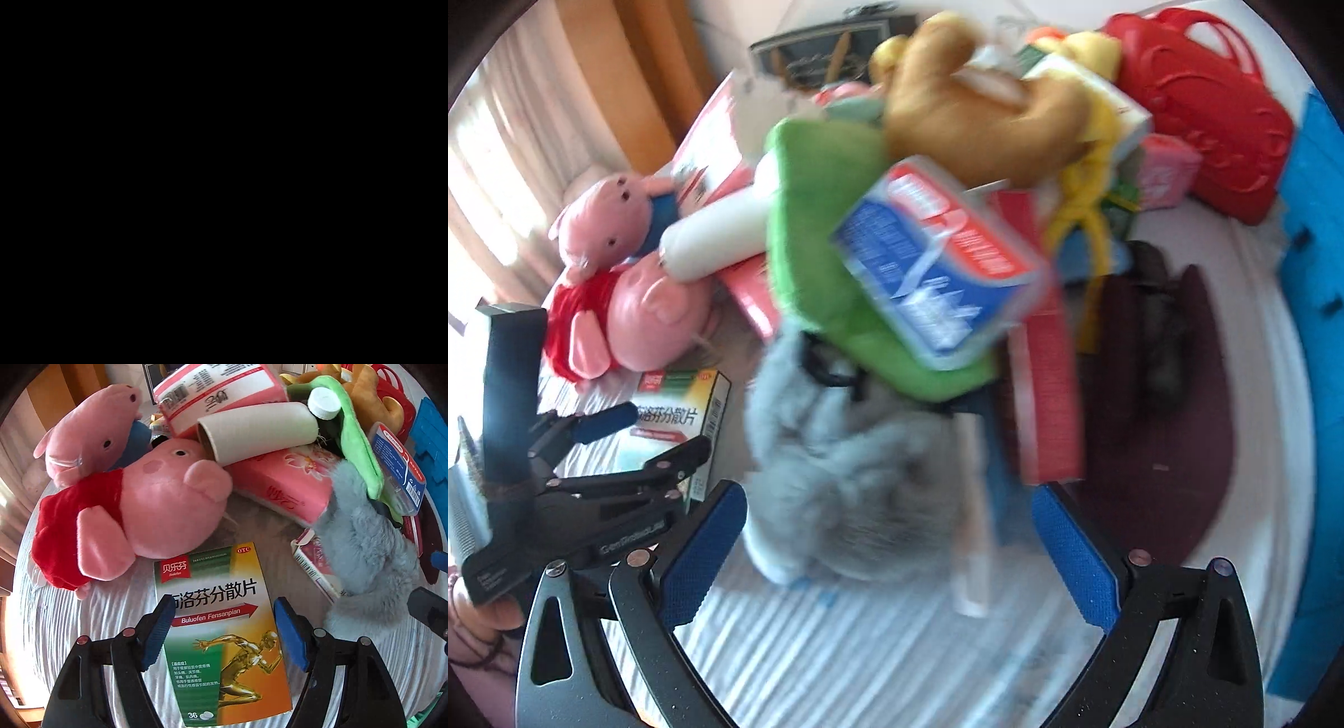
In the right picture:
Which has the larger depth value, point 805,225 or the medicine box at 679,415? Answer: the medicine box at 679,415
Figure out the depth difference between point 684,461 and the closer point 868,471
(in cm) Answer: approximately 4.1 centimetres
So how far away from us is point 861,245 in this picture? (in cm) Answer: approximately 14.0 centimetres
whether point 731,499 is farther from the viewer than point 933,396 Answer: no
